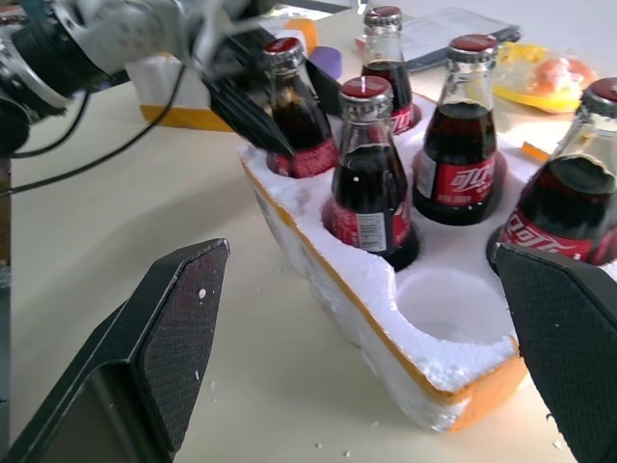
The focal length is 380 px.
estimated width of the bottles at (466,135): 3.9 cm
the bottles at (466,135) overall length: 11.6 cm
